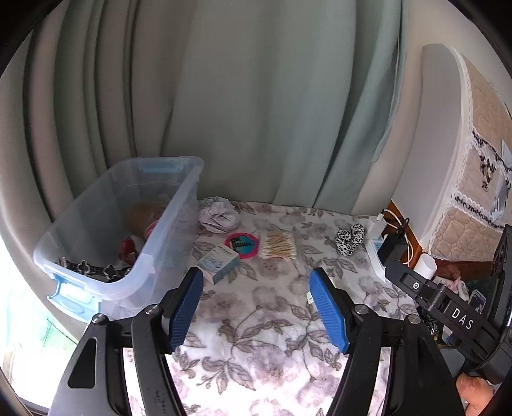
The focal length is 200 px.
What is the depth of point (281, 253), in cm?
37.6
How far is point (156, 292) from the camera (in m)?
0.20
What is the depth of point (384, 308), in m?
0.29
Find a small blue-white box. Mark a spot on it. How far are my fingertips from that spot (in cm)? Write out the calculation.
Where the fingertips would meet: at (254, 270), depth ≈ 13.1 cm
Small blue-white box: at (218, 263), depth ≈ 33.3 cm
Ahead = object depth − fingertip depth = 33.3 − 13.1 = 20.2 cm
Right of the fingertips ≈ -6.4 cm
Down from the fingertips ≈ 4.2 cm
Total distance = √(ahead² + right² + down²) = √(20.2² + (-6.4)² + 4.2²) = 21.6 cm
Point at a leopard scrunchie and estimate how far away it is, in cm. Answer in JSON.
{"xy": [349, 240], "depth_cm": 39.0}
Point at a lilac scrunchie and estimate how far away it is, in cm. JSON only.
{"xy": [218, 214], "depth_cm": 41.2}
